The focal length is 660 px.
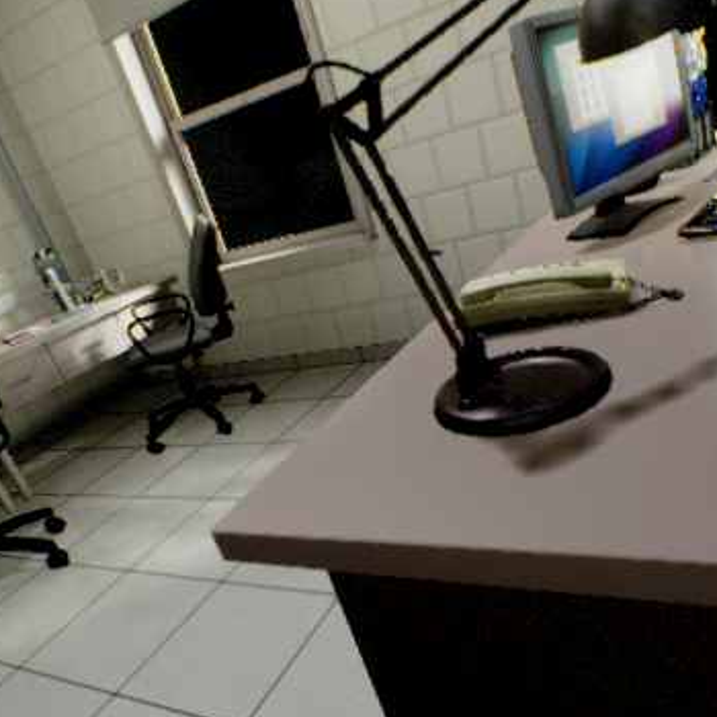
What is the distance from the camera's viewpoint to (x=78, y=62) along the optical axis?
4200mm

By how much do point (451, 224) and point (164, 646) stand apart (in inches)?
95.3

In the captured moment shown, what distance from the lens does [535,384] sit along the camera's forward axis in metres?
0.79

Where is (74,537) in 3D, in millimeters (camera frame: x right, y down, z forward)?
(-1278, 826, 2926)

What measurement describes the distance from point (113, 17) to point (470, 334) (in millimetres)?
3915

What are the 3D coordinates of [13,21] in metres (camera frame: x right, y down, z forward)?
(-2.06, -1.97, 4.31)

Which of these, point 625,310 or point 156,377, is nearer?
point 625,310

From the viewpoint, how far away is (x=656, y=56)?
1.47 meters

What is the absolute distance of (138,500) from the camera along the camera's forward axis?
122 inches

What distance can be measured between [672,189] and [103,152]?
3726mm

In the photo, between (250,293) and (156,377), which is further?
(156,377)

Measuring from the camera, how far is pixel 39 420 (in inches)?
173

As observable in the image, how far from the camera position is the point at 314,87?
367 centimetres

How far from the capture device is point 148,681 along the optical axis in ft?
6.01

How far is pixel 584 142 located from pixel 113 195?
382 cm

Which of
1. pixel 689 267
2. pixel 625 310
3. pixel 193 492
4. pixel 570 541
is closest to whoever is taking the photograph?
pixel 570 541

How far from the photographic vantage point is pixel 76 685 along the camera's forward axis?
6.28 feet

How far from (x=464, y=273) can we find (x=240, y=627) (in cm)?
223

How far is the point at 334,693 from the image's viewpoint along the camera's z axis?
61.7 inches

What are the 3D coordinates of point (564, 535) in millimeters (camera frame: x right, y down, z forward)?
(168, 146, 512)

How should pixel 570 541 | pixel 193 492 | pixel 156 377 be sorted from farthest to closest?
pixel 156 377, pixel 193 492, pixel 570 541

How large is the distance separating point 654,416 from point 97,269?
4.79 meters
